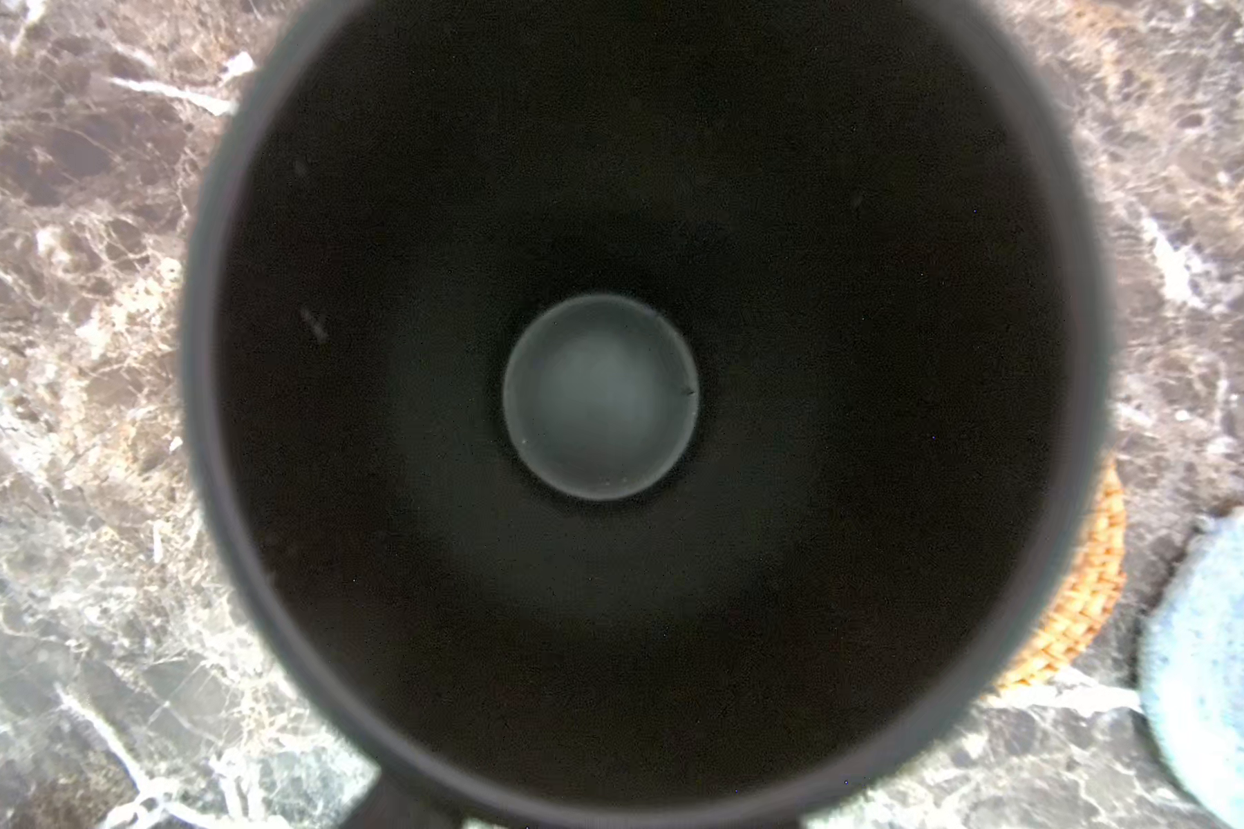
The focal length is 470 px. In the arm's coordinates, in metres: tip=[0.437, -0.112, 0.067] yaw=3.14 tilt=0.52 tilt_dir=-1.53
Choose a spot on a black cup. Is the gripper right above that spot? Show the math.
Black cup: pixel (684, 649)
Where the gripper would land: (568, 590)
Offset right in the picture ~ 0.019 m
Offset up in the picture ~ 0.017 m (measured in the arm's xy plane; from this camera angle, the point appears below the landing spot)
Picture right, in the arm's axes = (cos(yaw), sin(yaw)) = (cos(3.14), sin(3.14)) = (-1.000, 0.002)
Picture up, in the arm's axes = (-sin(yaw), cos(yaw)) = (-0.002, -1.000)
Move = offset right * picture right + offset up * picture up = 0.019 * (-1.000, 0.002) + 0.017 * (-0.002, -1.000) = (-0.019, -0.017) m
Goal = tip + move = (0.437, -0.112) + (-0.019, -0.017) = (0.418, -0.129) m
Distance to move = sqrt((-0.019)**2 + (-0.017)**2) = 0.025 m
Lined up (within 0.02 m)? 0.025 >= 0.02, so no
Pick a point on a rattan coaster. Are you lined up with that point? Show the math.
Rattan coaster: pixel (1076, 617)
Where the gripper would land: (568, 590)
Offset right in the picture ~ 0.153 m
Offset up in the picture ~ -0.005 m
Picture right, in the arm's axes = (cos(yaw), sin(yaw)) = (cos(3.14), sin(3.14)) = (-1.000, 0.002)
Picture up, in the arm's axes = (-sin(yaw), cos(yaw)) = (-0.002, -1.000)
Move = offset right * picture right + offset up * picture up = 0.153 * (-1.000, 0.002) + (-0.005) * (-0.002, -1.000) = (-0.153, 0.005) m
Goal = tip + move = (0.437, -0.112) + (-0.153, 0.005) = (0.284, -0.107) m
Distance to move = sqrt((-0.153)**2 + 0.005**2) = 0.153 m
Lined up (within 0.02 m)? 0.153 >= 0.02, so no
